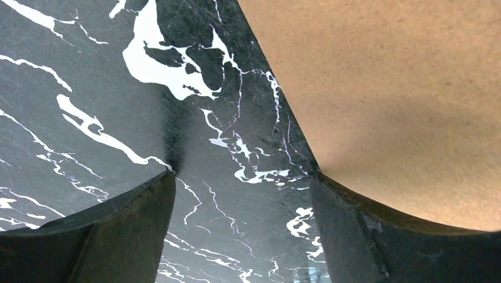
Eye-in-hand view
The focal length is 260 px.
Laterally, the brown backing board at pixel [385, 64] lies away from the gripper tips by 2 in to the right.
